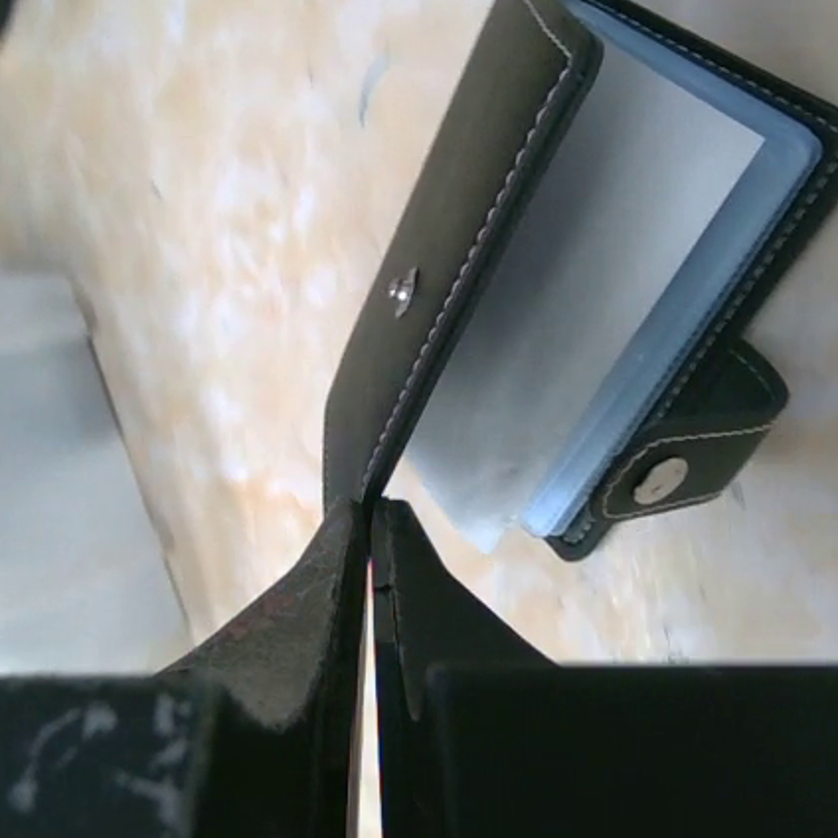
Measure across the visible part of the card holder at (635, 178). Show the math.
Actual span: about 8.5 cm
Edges: (503, 524), (707, 41)
Span in pixels = sqrt((707 - 503)^2 + (524 - 41)^2) = 524 px
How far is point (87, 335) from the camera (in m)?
0.328
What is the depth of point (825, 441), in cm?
15.3
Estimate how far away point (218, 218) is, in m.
0.265
